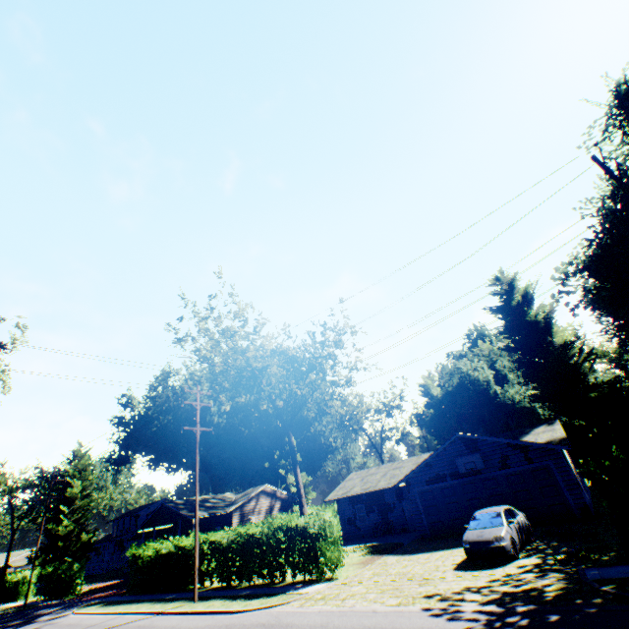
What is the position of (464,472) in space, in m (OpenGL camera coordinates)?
(10.03, -10.56, -21.05)

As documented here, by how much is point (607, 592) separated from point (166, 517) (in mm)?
39364

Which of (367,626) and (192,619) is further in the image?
(192,619)

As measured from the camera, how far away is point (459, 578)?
11672 mm

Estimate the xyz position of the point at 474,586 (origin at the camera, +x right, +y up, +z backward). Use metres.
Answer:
(5.27, -8.96, -10.38)

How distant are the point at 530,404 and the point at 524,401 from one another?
2035 mm

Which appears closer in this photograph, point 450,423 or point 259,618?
point 259,618

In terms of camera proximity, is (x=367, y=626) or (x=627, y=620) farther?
(x=367, y=626)

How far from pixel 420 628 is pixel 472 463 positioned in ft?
48.8

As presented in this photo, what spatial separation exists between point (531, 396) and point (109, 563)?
76.6 m

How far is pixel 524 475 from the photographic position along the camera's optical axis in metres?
19.4

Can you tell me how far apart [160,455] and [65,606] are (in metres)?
36.7

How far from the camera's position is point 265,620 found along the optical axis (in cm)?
1152

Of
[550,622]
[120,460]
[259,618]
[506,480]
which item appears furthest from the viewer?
[120,460]

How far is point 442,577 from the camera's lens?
12234 millimetres

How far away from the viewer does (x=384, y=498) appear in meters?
28.8

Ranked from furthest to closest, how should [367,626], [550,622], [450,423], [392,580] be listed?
[450,423], [392,580], [367,626], [550,622]

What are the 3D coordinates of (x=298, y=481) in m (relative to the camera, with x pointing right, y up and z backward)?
(-1.67, -17.17, -32.41)

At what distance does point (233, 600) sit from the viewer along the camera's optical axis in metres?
15.1

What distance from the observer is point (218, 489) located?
221ft

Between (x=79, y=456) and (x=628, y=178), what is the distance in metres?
77.3

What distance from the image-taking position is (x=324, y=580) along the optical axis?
1580 cm

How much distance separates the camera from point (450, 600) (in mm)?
9711
